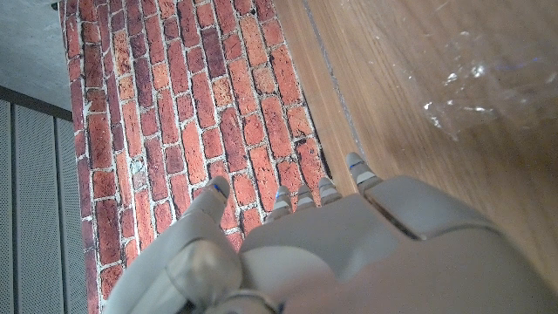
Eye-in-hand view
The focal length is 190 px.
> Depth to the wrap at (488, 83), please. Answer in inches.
Roughly 3.7 in from the viewpoint.
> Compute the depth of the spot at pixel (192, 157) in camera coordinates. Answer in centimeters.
Estimated at 61.5 cm.
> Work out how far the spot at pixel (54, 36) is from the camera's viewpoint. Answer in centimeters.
It's roughly 93.9 cm from the lens.
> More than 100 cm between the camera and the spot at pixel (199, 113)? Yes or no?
no
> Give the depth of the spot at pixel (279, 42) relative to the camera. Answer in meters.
Estimated at 0.629 m.
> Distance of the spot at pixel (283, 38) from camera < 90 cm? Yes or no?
yes
